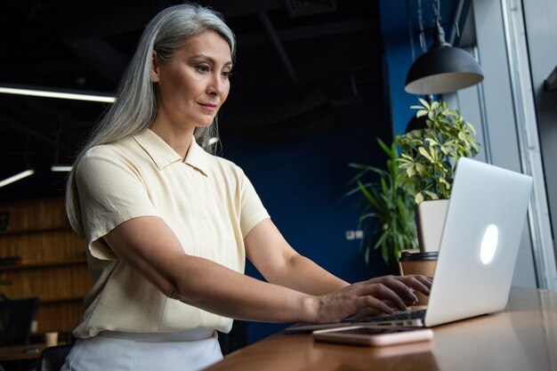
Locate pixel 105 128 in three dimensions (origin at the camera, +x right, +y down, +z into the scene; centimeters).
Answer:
(-46, -15, 166)

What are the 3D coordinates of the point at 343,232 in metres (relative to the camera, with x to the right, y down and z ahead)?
(0.99, 0.73, 9.52)

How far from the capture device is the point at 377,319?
128cm

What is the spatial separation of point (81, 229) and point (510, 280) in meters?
1.08

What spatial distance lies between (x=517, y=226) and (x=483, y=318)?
0.23 metres

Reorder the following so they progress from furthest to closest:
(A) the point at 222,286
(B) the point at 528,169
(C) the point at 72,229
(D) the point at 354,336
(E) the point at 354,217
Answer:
(E) the point at 354,217
(B) the point at 528,169
(C) the point at 72,229
(A) the point at 222,286
(D) the point at 354,336

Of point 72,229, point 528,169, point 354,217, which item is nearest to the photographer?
point 72,229

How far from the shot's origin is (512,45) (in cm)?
438

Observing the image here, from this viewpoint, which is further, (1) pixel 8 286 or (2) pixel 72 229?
(1) pixel 8 286

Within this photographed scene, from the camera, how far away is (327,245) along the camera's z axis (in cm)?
955

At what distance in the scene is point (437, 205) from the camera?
198 centimetres

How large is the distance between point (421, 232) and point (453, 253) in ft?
3.04

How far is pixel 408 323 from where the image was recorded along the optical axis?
1153 millimetres

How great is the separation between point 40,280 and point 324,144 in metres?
5.57

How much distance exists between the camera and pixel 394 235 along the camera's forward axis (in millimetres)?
5957

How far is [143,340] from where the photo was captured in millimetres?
1464

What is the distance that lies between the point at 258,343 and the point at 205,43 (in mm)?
940

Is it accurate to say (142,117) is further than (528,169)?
No

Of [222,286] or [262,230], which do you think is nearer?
[222,286]

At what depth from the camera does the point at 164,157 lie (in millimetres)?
1649

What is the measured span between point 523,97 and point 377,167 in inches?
217

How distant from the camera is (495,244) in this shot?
1258 mm

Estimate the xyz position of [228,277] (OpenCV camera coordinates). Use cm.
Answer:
(-10, 18, 123)
